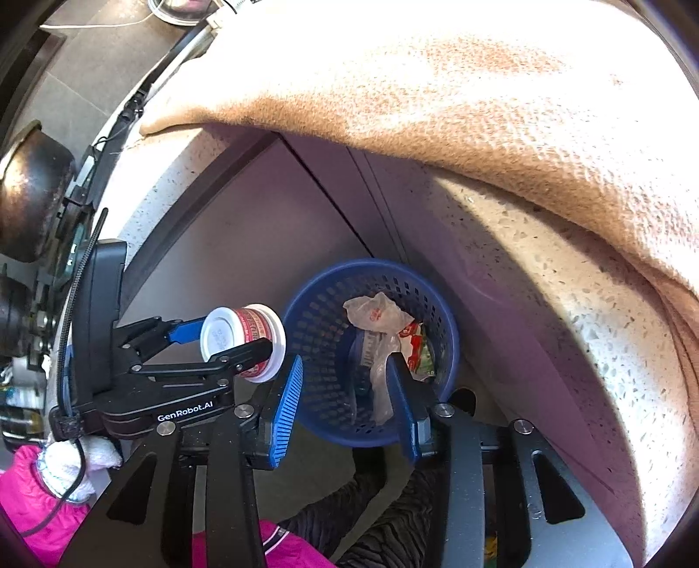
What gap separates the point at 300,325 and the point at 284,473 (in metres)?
0.835

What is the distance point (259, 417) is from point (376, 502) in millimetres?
930

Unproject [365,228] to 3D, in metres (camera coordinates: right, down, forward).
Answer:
(0.032, -0.103, 0.432)

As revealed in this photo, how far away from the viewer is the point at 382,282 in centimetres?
41.6

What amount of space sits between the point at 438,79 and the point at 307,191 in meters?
0.246

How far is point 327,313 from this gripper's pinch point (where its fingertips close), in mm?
331

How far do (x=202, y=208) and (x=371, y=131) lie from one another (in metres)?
0.214

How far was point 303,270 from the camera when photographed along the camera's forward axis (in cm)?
43.2

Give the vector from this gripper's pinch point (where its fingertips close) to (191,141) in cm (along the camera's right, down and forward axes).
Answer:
(-11.8, -15.0, 2.7)

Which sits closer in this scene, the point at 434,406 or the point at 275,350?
the point at 434,406

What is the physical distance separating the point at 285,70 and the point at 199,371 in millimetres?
176

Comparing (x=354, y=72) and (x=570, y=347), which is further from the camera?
(x=354, y=72)

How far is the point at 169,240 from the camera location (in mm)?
236

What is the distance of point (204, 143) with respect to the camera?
16.4 cm

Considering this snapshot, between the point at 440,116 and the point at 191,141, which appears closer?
the point at 440,116

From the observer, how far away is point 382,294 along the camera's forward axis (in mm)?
461

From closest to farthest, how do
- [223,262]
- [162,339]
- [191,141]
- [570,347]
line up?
1. [570,347]
2. [191,141]
3. [162,339]
4. [223,262]

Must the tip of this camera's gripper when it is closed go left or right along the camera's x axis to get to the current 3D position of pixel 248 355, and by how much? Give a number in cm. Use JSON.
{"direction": "left", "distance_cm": 6.9}

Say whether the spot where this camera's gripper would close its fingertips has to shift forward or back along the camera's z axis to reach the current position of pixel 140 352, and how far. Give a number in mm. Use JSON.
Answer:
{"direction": "forward", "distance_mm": 25}

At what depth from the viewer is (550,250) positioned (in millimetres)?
63

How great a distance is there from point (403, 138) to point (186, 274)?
0.984 feet

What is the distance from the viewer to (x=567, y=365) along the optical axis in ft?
0.217

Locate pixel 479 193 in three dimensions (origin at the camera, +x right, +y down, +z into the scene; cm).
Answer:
(4.2, -3.1, 7.3)

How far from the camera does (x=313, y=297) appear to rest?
41.2 centimetres

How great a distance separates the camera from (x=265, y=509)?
2.806ft

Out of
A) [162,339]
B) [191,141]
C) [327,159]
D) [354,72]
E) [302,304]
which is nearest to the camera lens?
[354,72]

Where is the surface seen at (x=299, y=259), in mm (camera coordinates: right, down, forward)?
(-70, -48, 405)
